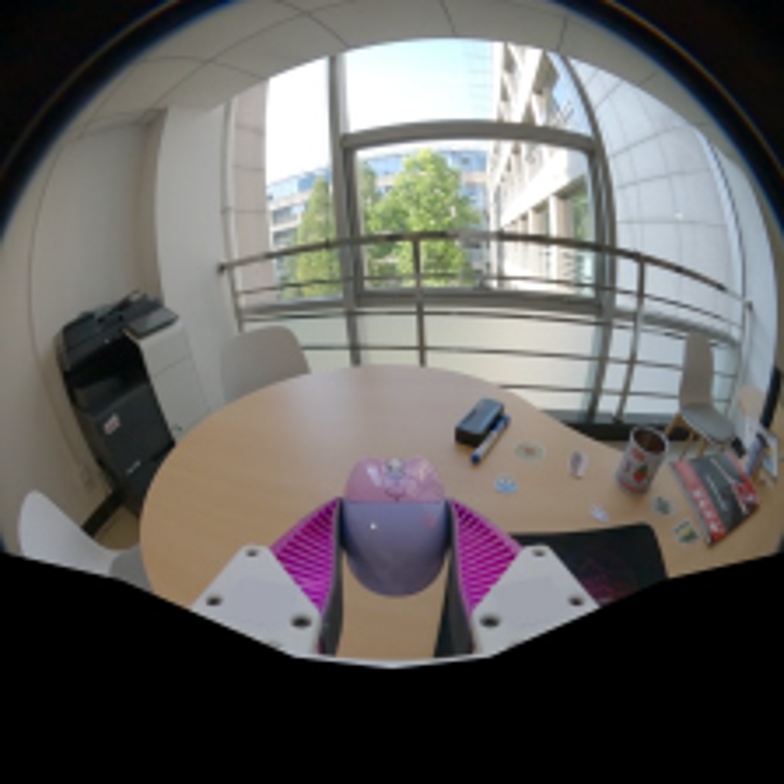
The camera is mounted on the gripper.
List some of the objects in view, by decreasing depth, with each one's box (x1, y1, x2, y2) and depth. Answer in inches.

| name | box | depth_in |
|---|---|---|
| white chair | [220, 326, 308, 402] | 45.1 |
| white cabinet | [130, 318, 210, 441] | 44.3 |
| blue marker pen | [472, 416, 511, 466] | 20.4 |
| black eraser | [455, 399, 504, 444] | 19.5 |
| small sticker | [514, 441, 546, 462] | 18.4 |
| small sticker | [570, 452, 588, 480] | 16.8 |
| small sticker | [494, 476, 518, 494] | 16.3 |
| patterned mug | [616, 427, 668, 494] | 13.8 |

